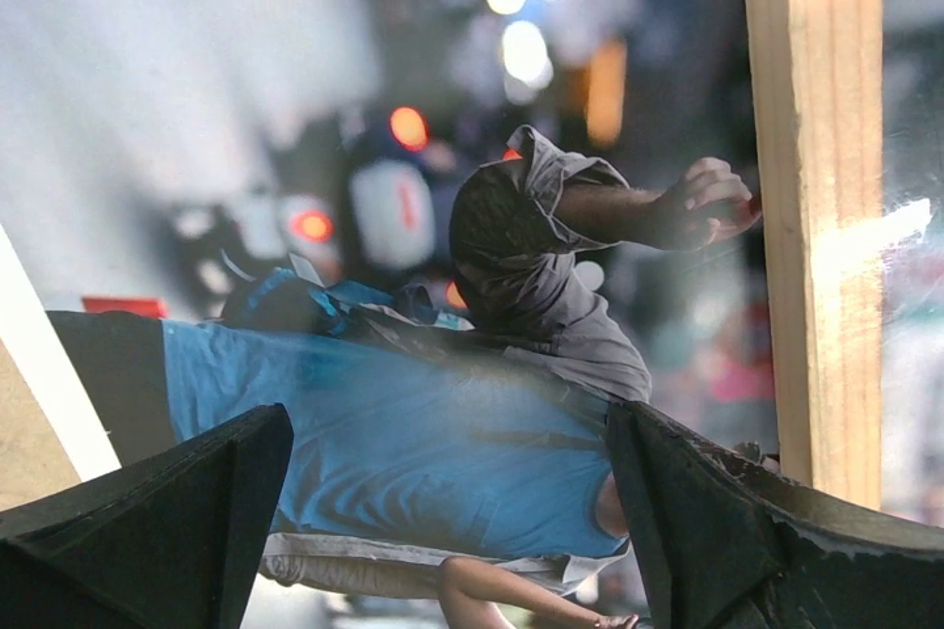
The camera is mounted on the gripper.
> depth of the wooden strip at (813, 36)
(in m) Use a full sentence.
The estimated depth of the wooden strip at (813, 36) from the camera is 0.097m.
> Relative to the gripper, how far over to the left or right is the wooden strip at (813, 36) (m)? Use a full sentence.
The sideways correction needed to align the end effector with the wooden strip at (813, 36) is 0.066m to the right.
